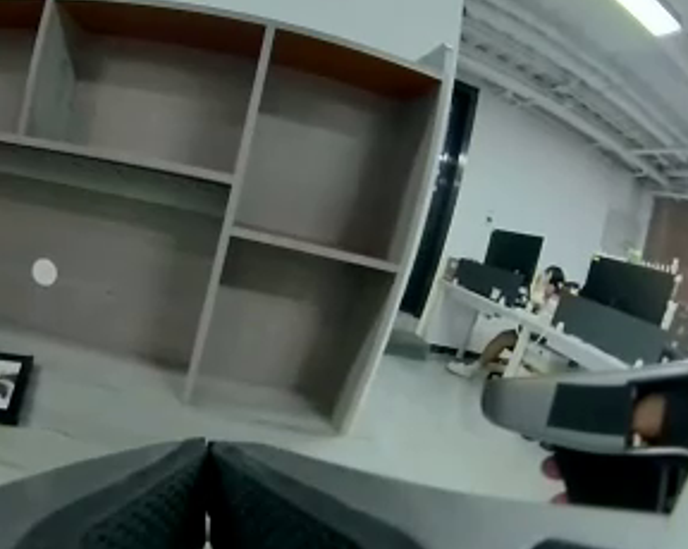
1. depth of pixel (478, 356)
Its depth is about 3926 millimetres.
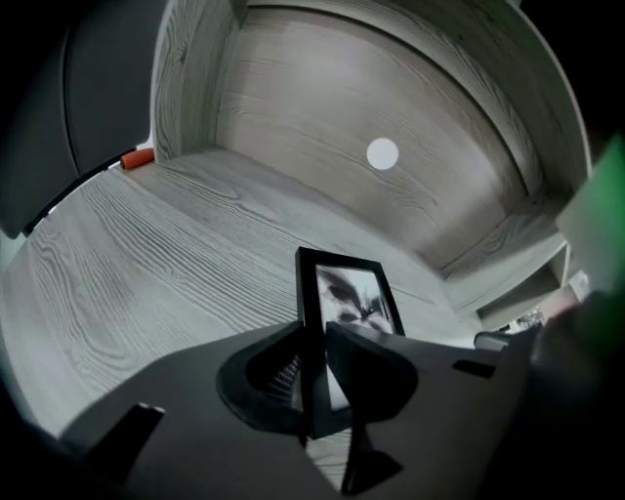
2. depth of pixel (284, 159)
Its depth is about 239 millimetres.
